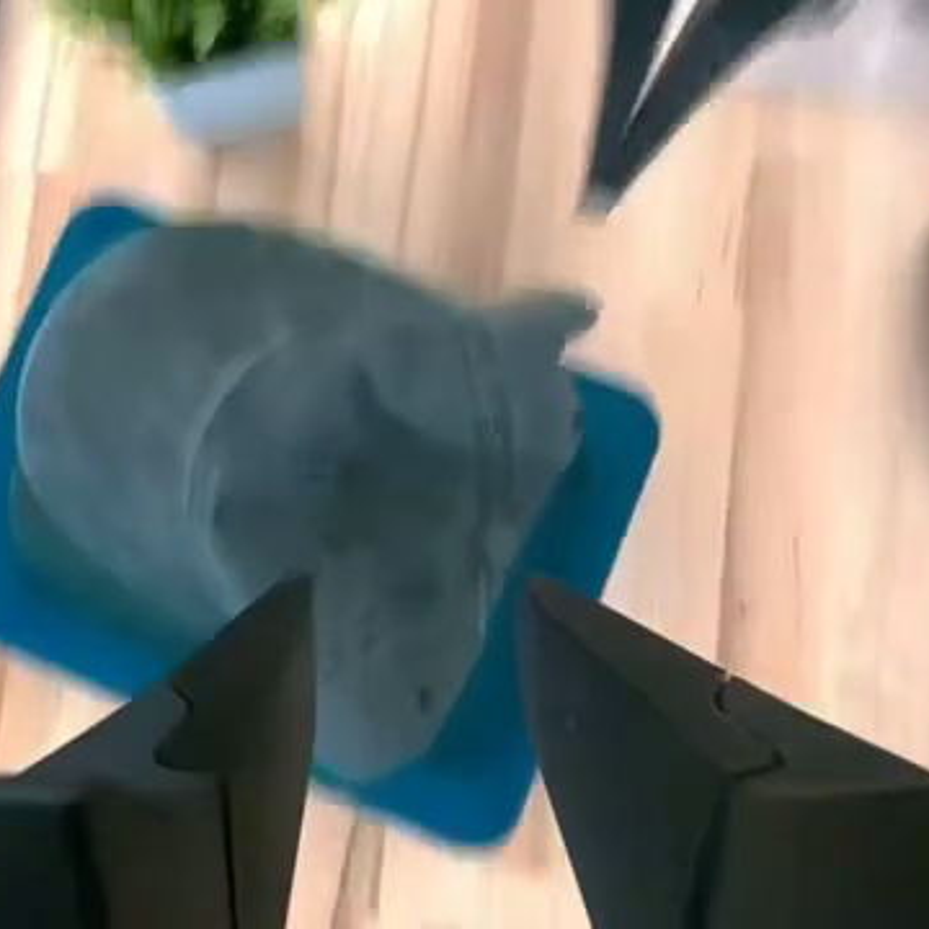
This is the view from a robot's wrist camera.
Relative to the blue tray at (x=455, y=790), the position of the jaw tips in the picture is higher.
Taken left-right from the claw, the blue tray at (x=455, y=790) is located 3.0cm to the right.
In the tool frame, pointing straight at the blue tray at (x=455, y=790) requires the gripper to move down.
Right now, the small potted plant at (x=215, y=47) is 29.8cm from the gripper tips.
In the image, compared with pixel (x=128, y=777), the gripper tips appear higher.
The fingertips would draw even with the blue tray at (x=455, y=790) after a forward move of 15.5cm.
